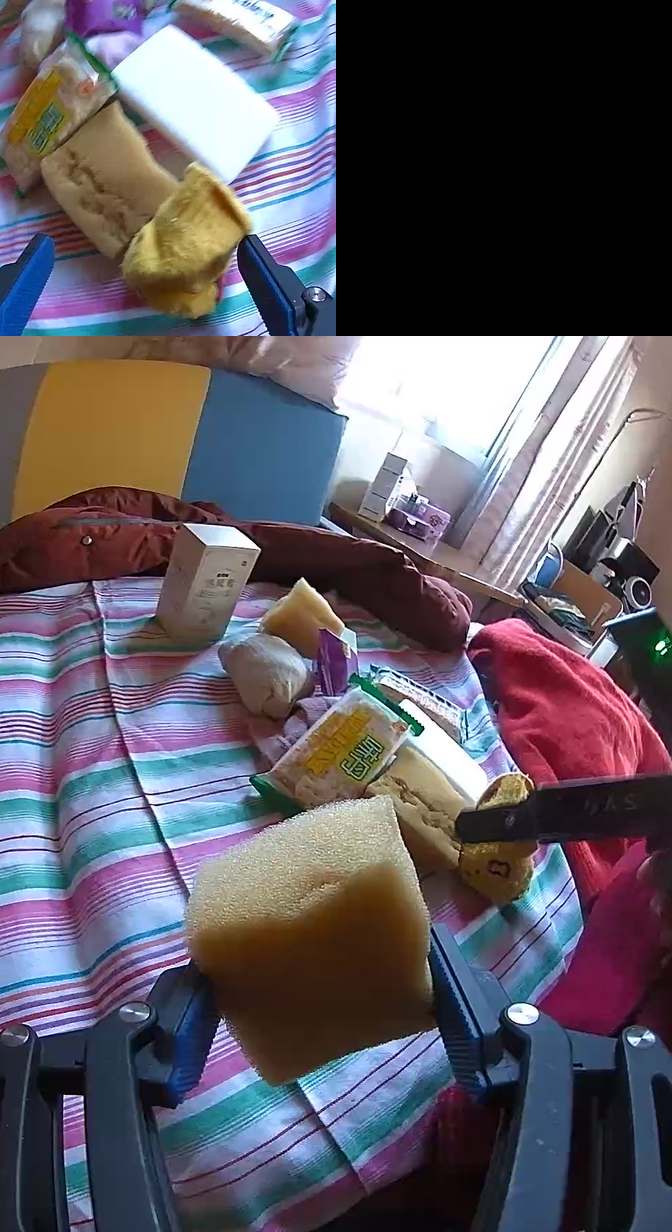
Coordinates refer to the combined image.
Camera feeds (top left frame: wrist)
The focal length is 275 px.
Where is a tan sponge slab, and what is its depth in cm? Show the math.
Pixel: (101, 174)
Edges: (69, 218), (150, 150)
Size in the image = √((150 - 69)² + (218 - 150)²) = 106 px
True size ≈ 5.9 cm
Distance from the camera = focal length · true size / size in the image = 275 · 5.9 / 106 = 15.3 cm
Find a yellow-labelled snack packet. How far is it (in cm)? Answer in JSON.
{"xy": [53, 121], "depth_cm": 15.6}
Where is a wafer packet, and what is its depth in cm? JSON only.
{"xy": [240, 18], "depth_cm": 18.2}
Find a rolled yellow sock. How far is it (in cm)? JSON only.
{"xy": [182, 245], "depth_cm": 10.2}
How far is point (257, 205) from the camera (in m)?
0.15
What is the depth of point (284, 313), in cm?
6.5
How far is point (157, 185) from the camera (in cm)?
14.2
